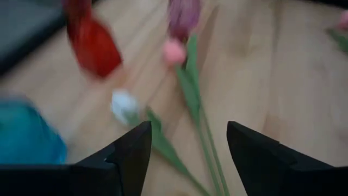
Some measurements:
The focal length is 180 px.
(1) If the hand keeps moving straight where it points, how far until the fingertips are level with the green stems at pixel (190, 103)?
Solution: 0.141 metres.
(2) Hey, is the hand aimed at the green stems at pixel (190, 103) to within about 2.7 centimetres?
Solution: No.
